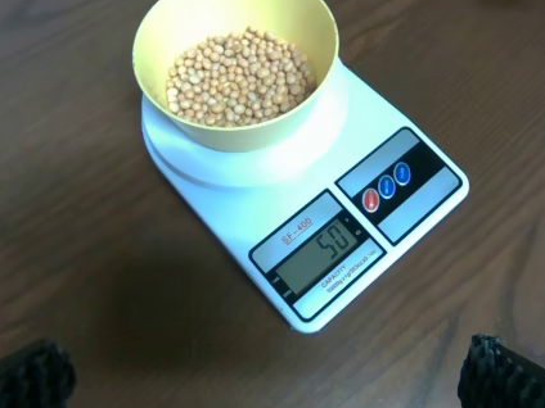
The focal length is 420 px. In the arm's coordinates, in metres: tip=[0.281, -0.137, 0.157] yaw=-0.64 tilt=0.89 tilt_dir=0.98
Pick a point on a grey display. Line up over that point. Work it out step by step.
Grey display: at (320, 249)
Where the gripper would land: (282, 393)
Error right in the picture ≈ 0.024 m
Error up in the picture ≈ 0.082 m
Picture right, in the arm's axes = (cos(yaw), sin(yaw)) = (cos(-0.64), sin(-0.64)) = (0.802, -0.597)
Picture up, in the arm's axes = (-sin(yaw), cos(yaw)) = (0.597, 0.802)
Move = error right × picture right + error up × picture up = 0.024 × (0.802, -0.597) + 0.082 × (0.597, 0.802) = (0.068, 0.051) m
New position = tip + move = (0.281, -0.137) + (0.068, 0.051) = (0.349, -0.086) m
Length of the move = √(0.068² + 0.051²) = 0.085 m
Lined up before moving (within 0.02 m)? 0.085 ≥ 0.02, so no
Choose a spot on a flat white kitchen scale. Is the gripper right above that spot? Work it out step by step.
Flat white kitchen scale: at (239, 199)
Where the gripper would land: (282, 393)
Error right in the picture ≈ -0.026 m
Error up in the picture ≈ 0.113 m
Picture right, in the arm's axes = (cos(yaw), sin(yaw)) = (cos(-0.64), sin(-0.64)) = (0.802, -0.597)
Picture up, in the arm's axes = (-sin(yaw), cos(yaw)) = (0.597, 0.802)
Move = error right × picture right + error up × picture up = -0.026 × (0.802, -0.597) + 0.113 × (0.597, 0.802) = (0.047, 0.106) m
New position = tip + move = (0.281, -0.137) + (0.047, 0.106) = (0.328, -0.031) m
Length of the move = √(0.047² + 0.106²) = 0.116 m
Lined up (within 0.02 m)? 0.116 ≥ 0.02, so no
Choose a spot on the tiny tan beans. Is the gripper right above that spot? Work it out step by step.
Tiny tan beans: at (239, 77)
Where the gripper would land: (282, 393)
Error right in the picture ≈ -0.026 m
Error up in the picture ≈ 0.185 m
Picture right, in the arm's axes = (cos(yaw), sin(yaw)) = (cos(-0.64), sin(-0.64)) = (0.802, -0.597)
Picture up, in the arm's axes = (-sin(yaw), cos(yaw)) = (0.597, 0.802)
Move = error right × picture right + error up × picture up = -0.026 × (0.802, -0.597) + 0.185 × (0.597, 0.802) = (0.090, 0.164) m
New position = tip + move = (0.281, -0.137) + (0.090, 0.164) = (0.371, 0.027) m
Length of the move = √(0.090² + 0.164²) = 0.187 m
Lined up (within 0.02 m)? 0.187 ≥ 0.02, so no
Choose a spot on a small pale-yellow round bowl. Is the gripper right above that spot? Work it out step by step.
Small pale-yellow round bowl: at (238, 12)
Where the gripper would land: (282, 393)
Error right in the picture ≈ -0.028 m
Error up in the picture ≈ 0.236 m
Picture right, in the arm's axes = (cos(yaw), sin(yaw)) = (cos(-0.64), sin(-0.64)) = (0.802, -0.597)
Picture up, in the arm's axes = (-sin(yaw), cos(yaw)) = (0.597, 0.802)
Move = error right × picture right + error up × picture up = -0.028 × (0.802, -0.597) + 0.236 × (0.597, 0.802) = (0.118, 0.206) m
New position = tip + move = (0.281, -0.137) + (0.118, 0.206) = (0.399, 0.069) m
Length of the move = √(0.118² + 0.206²) = 0.237 m
Lined up (within 0.02 m)? 0.237 ≥ 0.02, so no
